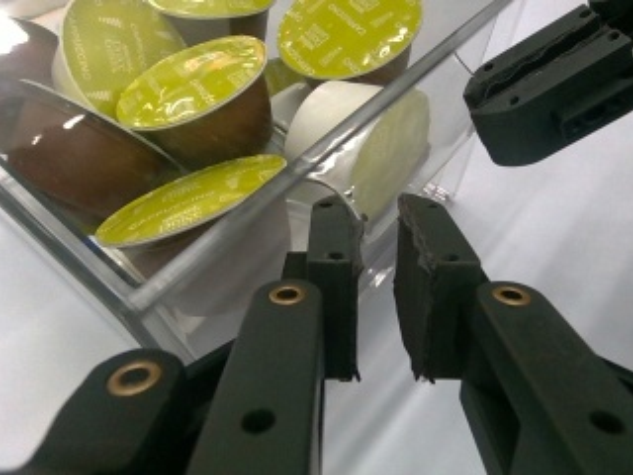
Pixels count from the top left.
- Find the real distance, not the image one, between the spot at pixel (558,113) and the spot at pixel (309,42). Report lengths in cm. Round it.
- Close to 9 cm.
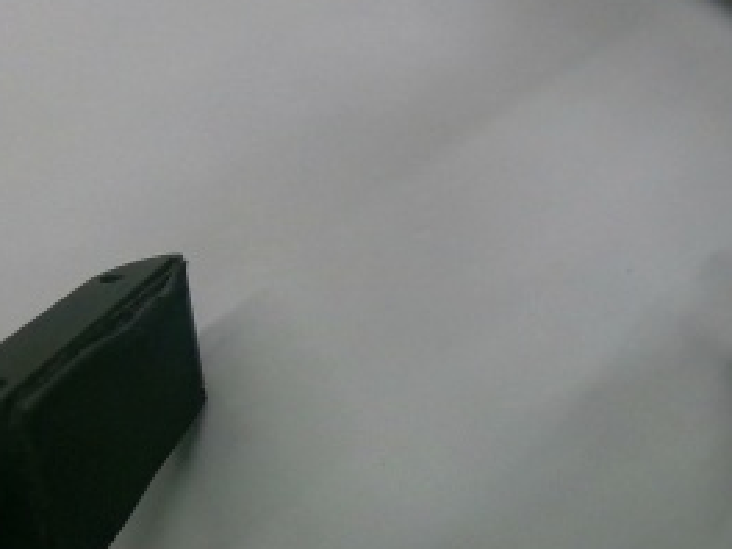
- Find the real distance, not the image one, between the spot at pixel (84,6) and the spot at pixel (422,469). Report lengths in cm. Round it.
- Close to 12 cm.
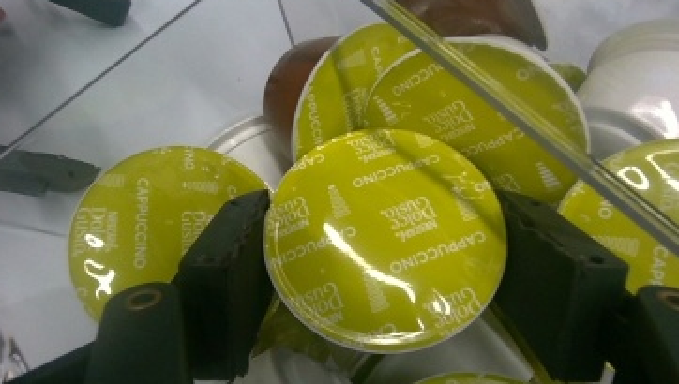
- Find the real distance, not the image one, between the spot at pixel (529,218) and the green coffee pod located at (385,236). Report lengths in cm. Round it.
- Close to 3 cm.
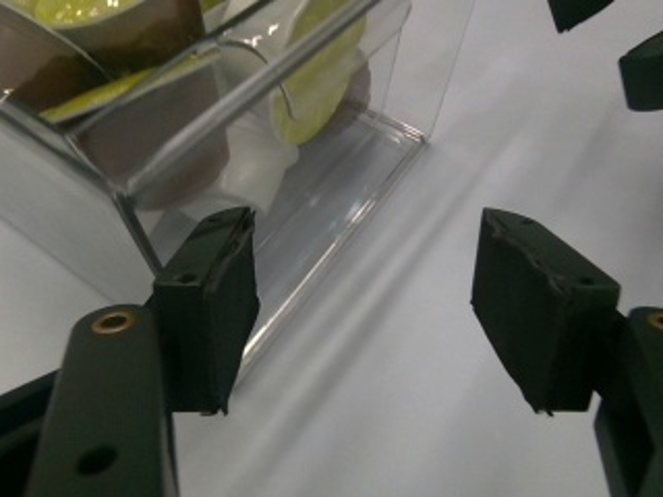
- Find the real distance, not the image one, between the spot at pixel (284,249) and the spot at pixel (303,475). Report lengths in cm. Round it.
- Close to 9 cm.
